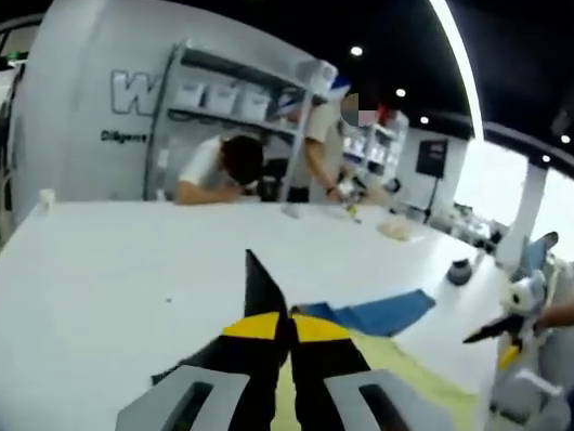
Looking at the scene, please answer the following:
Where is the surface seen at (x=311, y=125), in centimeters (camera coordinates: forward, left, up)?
(144.5, -16.2, 60.0)

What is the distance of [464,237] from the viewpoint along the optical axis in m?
2.561

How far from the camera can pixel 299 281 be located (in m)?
0.572

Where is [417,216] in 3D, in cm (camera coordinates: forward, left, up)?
(202.4, -129.1, -0.6)

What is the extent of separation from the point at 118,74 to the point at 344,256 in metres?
2.586

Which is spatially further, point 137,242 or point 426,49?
point 426,49

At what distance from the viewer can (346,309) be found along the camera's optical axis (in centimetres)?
47.9

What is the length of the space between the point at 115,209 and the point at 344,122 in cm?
143.5

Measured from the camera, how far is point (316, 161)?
141.4 centimetres

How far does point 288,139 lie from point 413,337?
2924 millimetres

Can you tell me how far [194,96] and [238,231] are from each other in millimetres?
1611

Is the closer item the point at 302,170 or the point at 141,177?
the point at 302,170

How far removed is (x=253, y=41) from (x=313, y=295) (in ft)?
9.809

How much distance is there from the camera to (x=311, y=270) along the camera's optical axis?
637mm

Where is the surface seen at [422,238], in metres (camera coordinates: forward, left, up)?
(1.291, -0.872, -0.149)

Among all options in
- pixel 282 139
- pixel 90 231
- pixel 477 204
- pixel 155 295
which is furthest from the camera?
pixel 477 204

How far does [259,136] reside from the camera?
280.4 cm

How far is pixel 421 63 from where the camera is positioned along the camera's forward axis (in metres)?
2.544

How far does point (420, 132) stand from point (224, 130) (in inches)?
175.12

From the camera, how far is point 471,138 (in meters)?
3.684

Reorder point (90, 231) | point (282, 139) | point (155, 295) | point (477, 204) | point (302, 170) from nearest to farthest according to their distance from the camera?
point (155, 295) < point (90, 231) < point (302, 170) < point (282, 139) < point (477, 204)

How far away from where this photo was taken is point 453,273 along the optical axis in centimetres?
71.7

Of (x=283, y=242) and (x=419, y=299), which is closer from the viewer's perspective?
(x=419, y=299)
